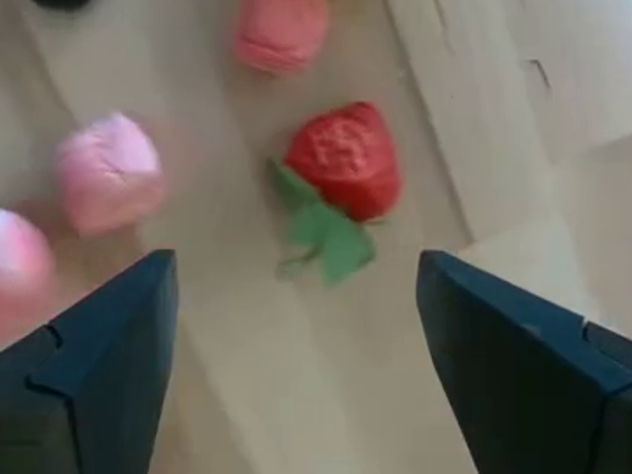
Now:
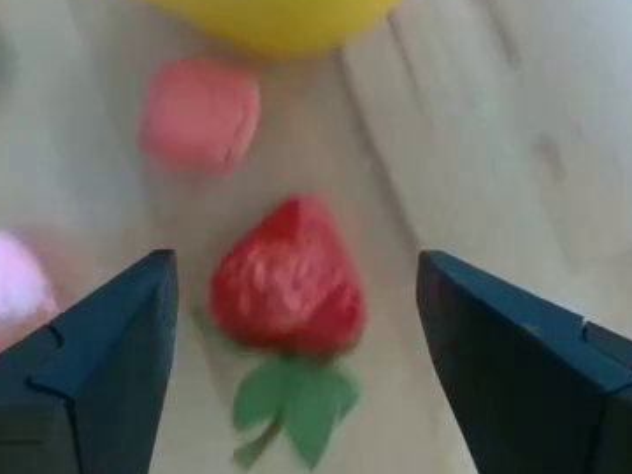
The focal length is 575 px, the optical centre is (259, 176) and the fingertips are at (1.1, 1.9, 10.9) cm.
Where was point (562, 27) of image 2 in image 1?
out of view
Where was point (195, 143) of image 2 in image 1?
[274, 49]
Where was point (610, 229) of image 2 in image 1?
[580, 130]
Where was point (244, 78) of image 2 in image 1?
out of view
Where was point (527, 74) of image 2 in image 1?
[528, 9]
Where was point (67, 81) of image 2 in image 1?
out of view
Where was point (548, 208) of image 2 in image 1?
[537, 113]
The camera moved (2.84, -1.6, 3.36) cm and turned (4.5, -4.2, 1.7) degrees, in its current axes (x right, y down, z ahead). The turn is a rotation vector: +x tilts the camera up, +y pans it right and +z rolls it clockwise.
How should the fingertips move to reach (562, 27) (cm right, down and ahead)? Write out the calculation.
Match in image 1: out of view, so can't triangulate
Depth by eye ≈ 13.9 cm
Right of the camera = (x - centre x) × depth / focal length = (562 - 259) × 13.9 / 575 = 7.3 cm
Down from the camera = (y - centre y) × depth / focal length = (27 - 176) × 13.9 / 575 = -3.6 cm
Offset = (right, down, depth) - fingertips = (7.3, -3.6, 13.9) - (1.1, 1.9, 10.9) = (6.2, -5.5, 3.0) cm
If I closed now, would that point be between the fingertips? no
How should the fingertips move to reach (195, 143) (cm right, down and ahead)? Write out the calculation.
Match in image 1: (274, 49)
Lens distortion: small
Corrected for the turn = (274, 49) rotated by (-4.5, 4.2, -1.7) degrees = (313, 94)
Disparity in x = 313 - 195 = 118 px
Pixels from centre = 313 - 259 = 54 px
Depth = (focal length × move right - pixels from centre × move ahead) / disparity = (575 × 2.84 - 54 × 3.36) / 118 = (1633 - 181.44) / 118 = 1451.56 / 118 = 12.3 cm
Right of the camera = (x - centre x) × depth / focal length = (195 - 259) × 12.3 / 575 = -1.4 cm
Down from the camera = (y - centre y) × depth / focal length = (143 - 176) × 12.3 / 575 = -0.7 cm
Offset = (right, down, depth) - fingertips = (-1.4, -0.7, 12.3) - (1.1, 1.9, 10.9) = (-2.5, -2.6, 1.4) cm
If I closed now, would that point be between the fingertips? no
